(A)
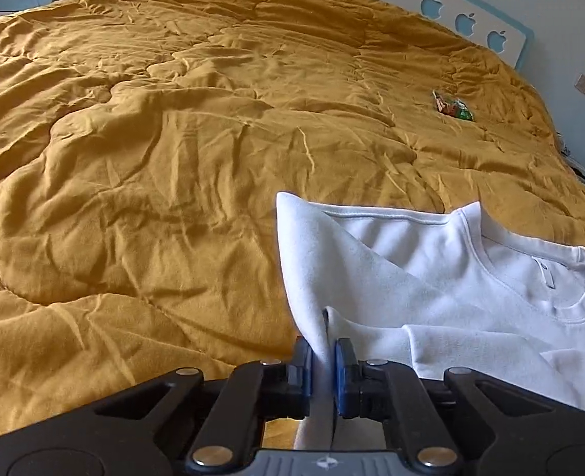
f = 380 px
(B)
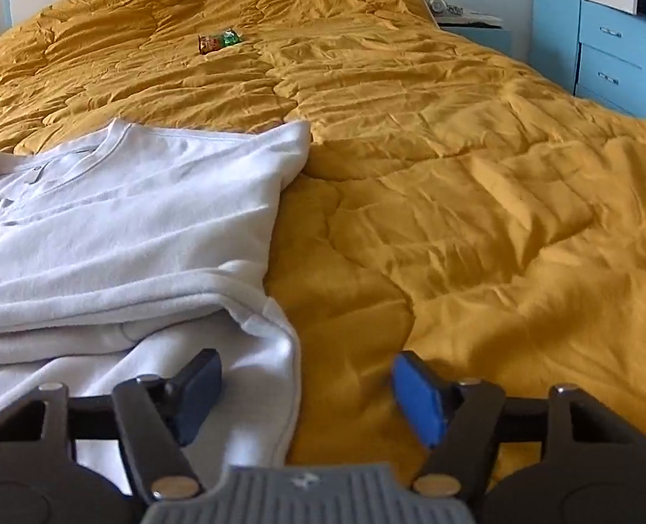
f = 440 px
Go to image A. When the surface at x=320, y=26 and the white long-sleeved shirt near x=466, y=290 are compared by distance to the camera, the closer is the white long-sleeved shirt near x=466, y=290.
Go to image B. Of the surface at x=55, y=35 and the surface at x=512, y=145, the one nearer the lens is the surface at x=512, y=145.
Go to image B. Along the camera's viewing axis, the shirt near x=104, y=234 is 21.6 cm out.
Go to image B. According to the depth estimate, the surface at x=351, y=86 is 48.8 cm from the camera.
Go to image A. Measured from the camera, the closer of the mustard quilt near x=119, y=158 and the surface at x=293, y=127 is the mustard quilt near x=119, y=158.
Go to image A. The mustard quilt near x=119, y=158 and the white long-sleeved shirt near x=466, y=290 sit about 26.0 cm from each other.
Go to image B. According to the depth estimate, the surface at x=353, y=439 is 12.7 cm from the camera.
